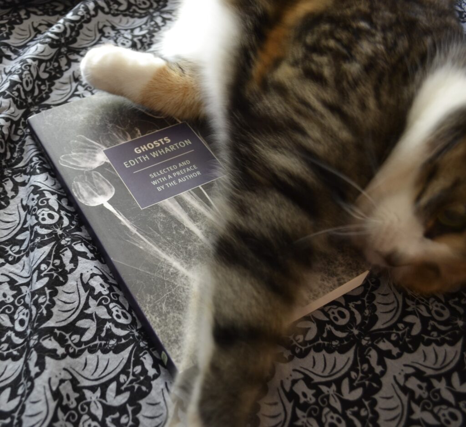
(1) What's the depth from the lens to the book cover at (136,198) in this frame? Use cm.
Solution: 42.6 cm.
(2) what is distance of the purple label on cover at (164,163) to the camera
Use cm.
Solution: 44.5 cm.
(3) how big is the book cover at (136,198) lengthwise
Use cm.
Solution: 18.4 cm.
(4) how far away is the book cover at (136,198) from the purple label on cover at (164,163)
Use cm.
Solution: 3.5 cm.
